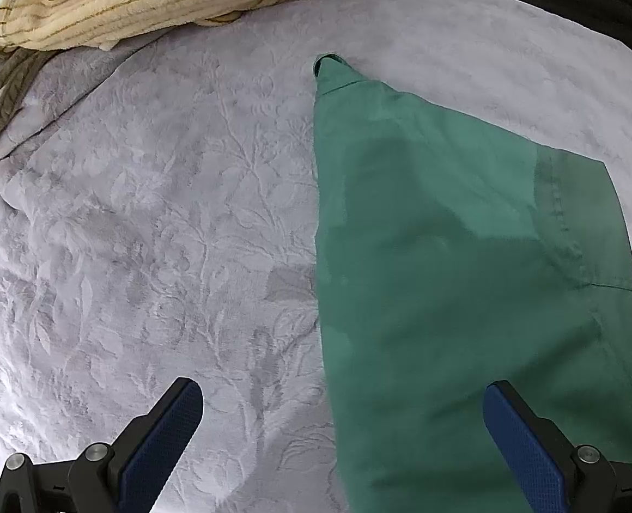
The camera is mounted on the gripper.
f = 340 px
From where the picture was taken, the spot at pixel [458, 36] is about 275 millimeters away.
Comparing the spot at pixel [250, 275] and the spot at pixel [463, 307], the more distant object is the spot at pixel [250, 275].
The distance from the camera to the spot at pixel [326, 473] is 173 millimeters.
